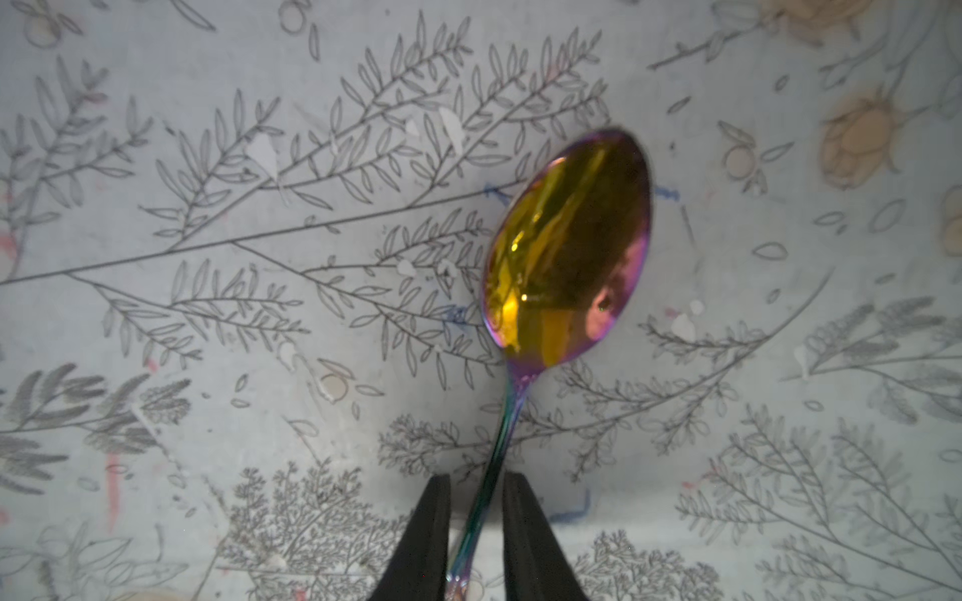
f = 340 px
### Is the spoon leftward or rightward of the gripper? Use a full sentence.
Aligning the TCP with the spoon requires a shift to the right.

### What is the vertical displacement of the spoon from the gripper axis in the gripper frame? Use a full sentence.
The gripper's vertical error to the spoon, expressed in its own frame, is 4.5 cm up.

